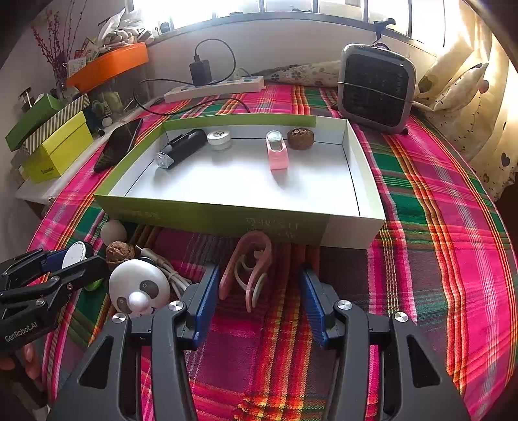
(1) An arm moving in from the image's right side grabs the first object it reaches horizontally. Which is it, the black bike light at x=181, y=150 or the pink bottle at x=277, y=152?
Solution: the pink bottle
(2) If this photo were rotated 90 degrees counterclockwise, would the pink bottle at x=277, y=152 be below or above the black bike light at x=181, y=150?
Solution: above
